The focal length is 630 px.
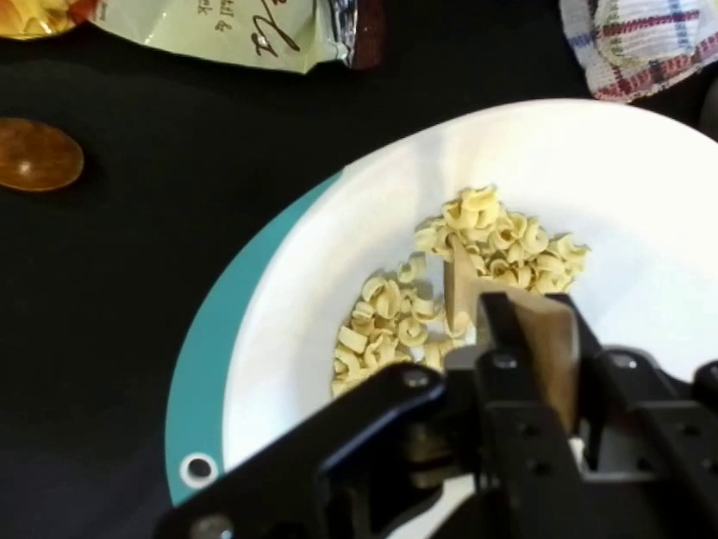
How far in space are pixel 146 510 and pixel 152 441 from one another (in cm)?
4.6

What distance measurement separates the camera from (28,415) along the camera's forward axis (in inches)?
16.13

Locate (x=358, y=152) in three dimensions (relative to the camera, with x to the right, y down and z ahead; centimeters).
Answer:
(0.0, -7.7, 42.0)

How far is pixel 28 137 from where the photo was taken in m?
0.383

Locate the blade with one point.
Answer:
(458, 291)

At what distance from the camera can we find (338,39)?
0.388 meters

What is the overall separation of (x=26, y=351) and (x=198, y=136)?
16.8 centimetres

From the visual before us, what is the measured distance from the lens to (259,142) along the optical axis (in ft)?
1.351

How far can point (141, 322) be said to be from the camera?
413 millimetres

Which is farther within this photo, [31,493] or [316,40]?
[31,493]

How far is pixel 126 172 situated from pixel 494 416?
1.164ft

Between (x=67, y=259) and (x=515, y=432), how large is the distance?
370 mm

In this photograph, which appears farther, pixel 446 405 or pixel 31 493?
pixel 31 493

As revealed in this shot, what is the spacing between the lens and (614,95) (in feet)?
1.425

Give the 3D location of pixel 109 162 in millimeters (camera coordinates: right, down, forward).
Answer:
(-150, -65, 402)

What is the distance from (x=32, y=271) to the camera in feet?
1.321

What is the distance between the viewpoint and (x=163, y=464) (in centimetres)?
42.2

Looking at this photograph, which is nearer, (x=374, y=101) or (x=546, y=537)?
(x=546, y=537)
